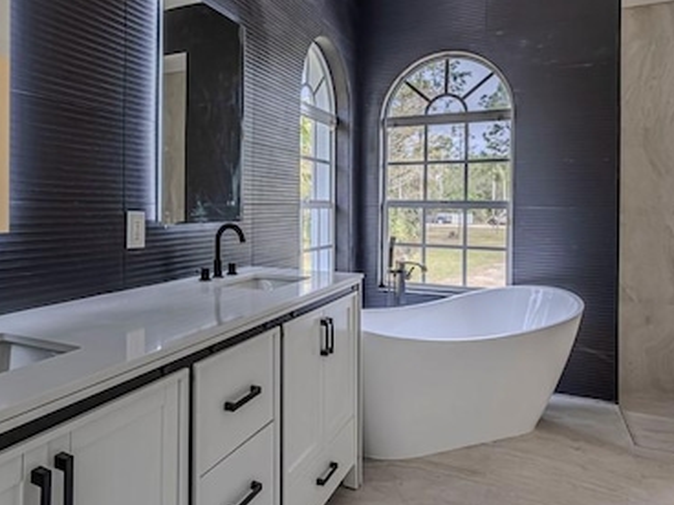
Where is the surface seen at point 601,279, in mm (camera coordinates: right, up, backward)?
(1524, -138, -3615)

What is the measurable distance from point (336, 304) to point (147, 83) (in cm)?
102

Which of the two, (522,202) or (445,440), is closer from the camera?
(445,440)

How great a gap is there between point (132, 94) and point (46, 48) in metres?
0.37

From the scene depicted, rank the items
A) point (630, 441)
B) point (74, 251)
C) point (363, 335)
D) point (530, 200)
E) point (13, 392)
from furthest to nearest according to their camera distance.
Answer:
point (530, 200) → point (630, 441) → point (363, 335) → point (74, 251) → point (13, 392)

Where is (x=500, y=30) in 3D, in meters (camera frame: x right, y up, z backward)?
(1.03, 1.45, -3.69)

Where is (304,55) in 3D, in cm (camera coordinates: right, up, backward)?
(-19, 112, -310)

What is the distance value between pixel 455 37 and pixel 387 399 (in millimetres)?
2464

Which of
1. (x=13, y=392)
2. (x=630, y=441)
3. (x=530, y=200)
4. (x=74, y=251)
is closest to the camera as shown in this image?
(x=13, y=392)

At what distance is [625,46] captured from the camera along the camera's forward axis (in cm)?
384

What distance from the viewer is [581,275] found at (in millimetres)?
3653

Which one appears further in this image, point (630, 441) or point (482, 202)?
point (482, 202)

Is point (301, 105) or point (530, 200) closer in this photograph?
point (301, 105)

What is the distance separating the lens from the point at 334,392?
207cm

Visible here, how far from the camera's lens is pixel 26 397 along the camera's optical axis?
2.42ft

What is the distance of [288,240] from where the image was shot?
117 inches

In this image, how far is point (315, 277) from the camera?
2185 mm

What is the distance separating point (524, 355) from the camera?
283cm

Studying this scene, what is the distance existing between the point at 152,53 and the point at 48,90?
0.51 meters

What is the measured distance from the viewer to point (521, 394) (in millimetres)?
2952

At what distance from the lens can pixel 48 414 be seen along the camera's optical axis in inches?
30.6

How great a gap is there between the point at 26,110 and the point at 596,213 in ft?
10.7

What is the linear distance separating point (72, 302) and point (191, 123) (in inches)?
33.2
